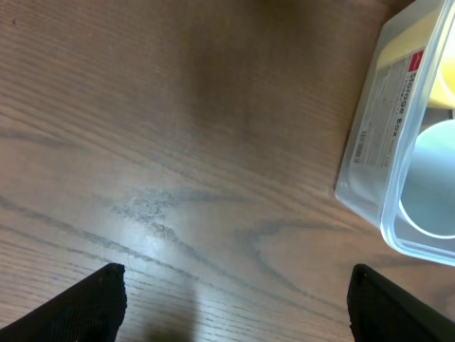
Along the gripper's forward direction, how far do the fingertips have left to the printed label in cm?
about 13.8cm

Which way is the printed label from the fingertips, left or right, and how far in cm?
10.5cm to the right

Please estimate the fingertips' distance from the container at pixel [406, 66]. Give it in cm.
about 18.4cm

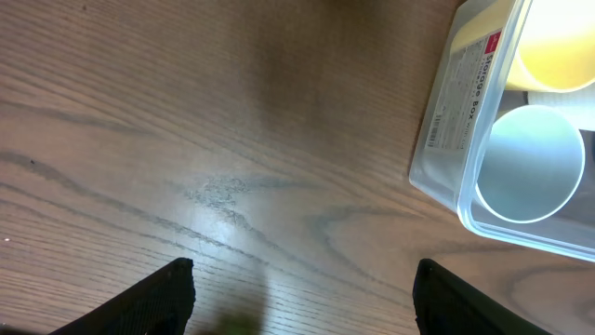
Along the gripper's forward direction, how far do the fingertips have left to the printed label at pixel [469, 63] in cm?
about 14.2cm

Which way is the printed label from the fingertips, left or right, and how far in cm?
11.5cm to the right

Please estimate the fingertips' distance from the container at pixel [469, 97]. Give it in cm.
about 16.6cm

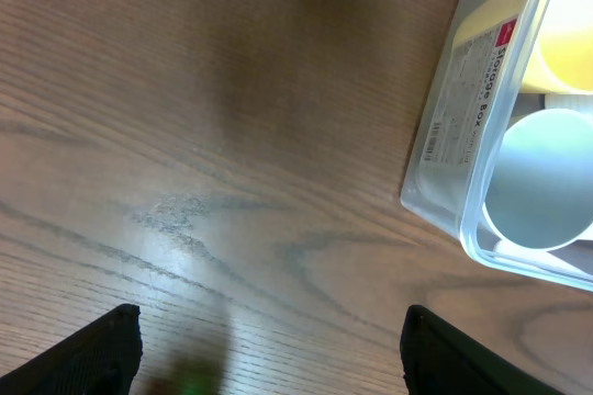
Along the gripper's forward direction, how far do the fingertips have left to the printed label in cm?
about 13.1cm

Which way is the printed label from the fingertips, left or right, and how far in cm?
11.2cm to the right

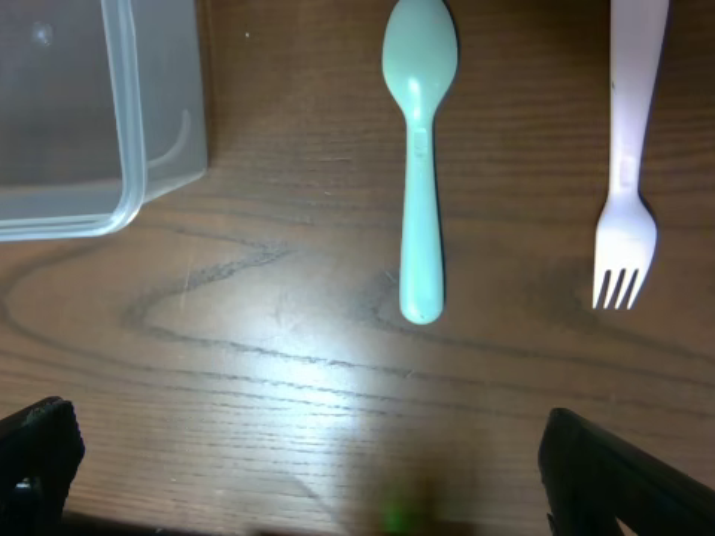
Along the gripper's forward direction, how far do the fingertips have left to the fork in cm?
about 13.7cm

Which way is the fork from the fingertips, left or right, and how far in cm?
14.9cm to the right

